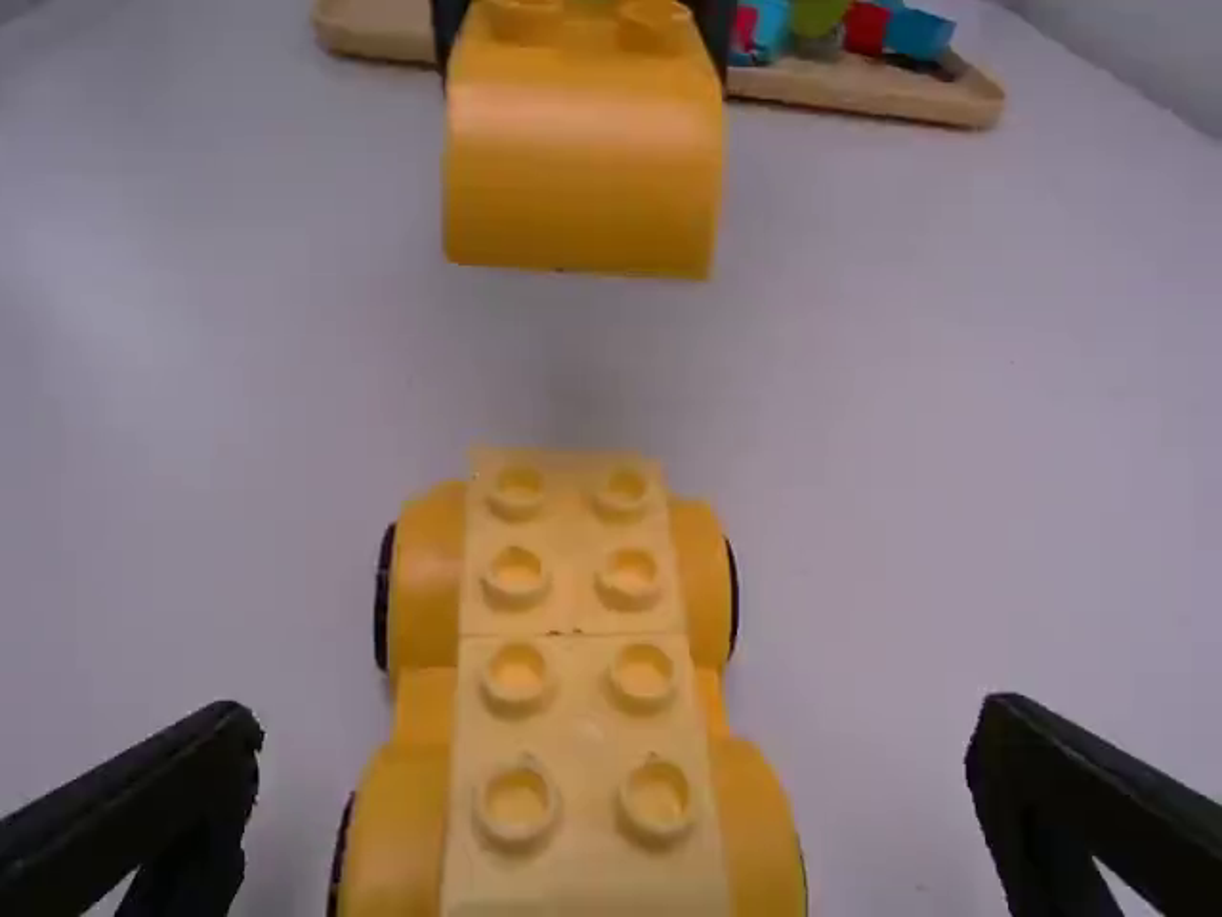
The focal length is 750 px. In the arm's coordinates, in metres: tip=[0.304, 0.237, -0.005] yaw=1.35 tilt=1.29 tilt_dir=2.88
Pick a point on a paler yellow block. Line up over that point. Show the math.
Paler yellow block: at (583, 104)
Going straight down, the gripper lands at: (617, 747)
Error right in the image ≈ -0.012 m
Error up in the image ≈ 0.048 m
Image right, in the arm's axes = (cos(yaw), sin(yaw)) = (cos(1.35), sin(1.35)) = (0.219, 0.976)
Image up, in the arm's axes = (-sin(yaw), cos(yaw)) = (-0.976, 0.219)
Move = error right × image right + error up × image up = -0.012 × (0.219, 0.976) + 0.048 × (-0.976, 0.219) = (-0.049, -0.001) m
Target = tip + move = (0.304, 0.237) + (-0.049, -0.001) = (0.255, 0.236) m
Length of the move = √((-0.049)² + (-0.001)²) = 0.049 m
Lined up before the move (within 0.02 m)? 0.049 ≥ 0.02, so no
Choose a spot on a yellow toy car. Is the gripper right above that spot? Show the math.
Yellow toy car: at (562, 772)
Going straight down, the gripper lands at: (617, 747)
Error right in the image ≈ -0.007 m
Error up in the image ≈ -0.004 m
Image right, in the arm's axes = (cos(yaw), sin(yaw)) = (cos(1.35), sin(1.35)) = (0.219, 0.976)
Image up, in the arm's axes = (-sin(yaw), cos(yaw)) = (-0.976, 0.219)
Move = error right × image right + error up × image up = -0.007 × (0.219, 0.976) + (-0.004) × (-0.976, 0.219) = (0.002, -0.008) m
Target = tip + move = (0.304, 0.237) + (0.002, -0.008) = (0.306, 0.229) m
Length of the move = √(0.002² + (-0.008)²) = 0.008 m
Lined up (within 0.02 m)? 0.008 < 0.02, so yes
